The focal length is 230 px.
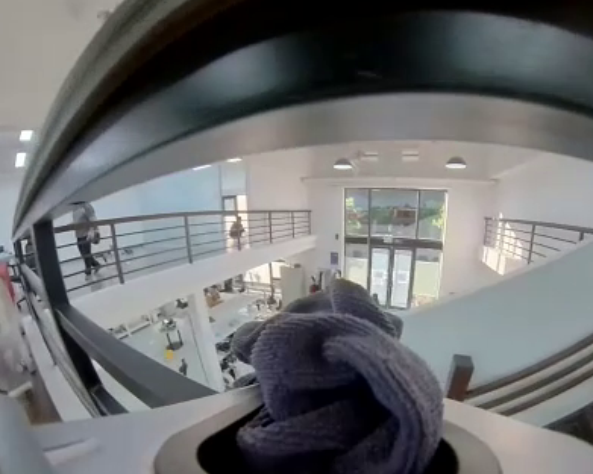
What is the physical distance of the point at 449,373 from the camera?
98.1cm

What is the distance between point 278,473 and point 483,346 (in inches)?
55.88

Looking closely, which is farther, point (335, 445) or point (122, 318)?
point (122, 318)

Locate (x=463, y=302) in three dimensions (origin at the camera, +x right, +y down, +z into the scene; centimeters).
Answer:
(87.6, 31.8, 98.2)

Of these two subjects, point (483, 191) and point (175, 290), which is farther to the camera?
point (483, 191)

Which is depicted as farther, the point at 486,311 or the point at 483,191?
the point at 483,191

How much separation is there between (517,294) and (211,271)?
3.407 metres

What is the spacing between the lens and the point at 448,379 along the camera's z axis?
3.205ft

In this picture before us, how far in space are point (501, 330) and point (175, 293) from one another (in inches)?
126.81

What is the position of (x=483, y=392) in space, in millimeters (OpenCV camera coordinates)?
(1074, 877, 867)

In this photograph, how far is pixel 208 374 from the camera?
3198mm

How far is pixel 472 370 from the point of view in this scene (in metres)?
0.861

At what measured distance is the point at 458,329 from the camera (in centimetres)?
99.3

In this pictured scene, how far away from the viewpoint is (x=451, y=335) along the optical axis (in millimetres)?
1013

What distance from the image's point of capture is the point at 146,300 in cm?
236.7

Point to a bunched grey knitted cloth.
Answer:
[337, 406]

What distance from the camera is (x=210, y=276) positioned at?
323.5 centimetres

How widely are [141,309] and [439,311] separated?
284.6cm
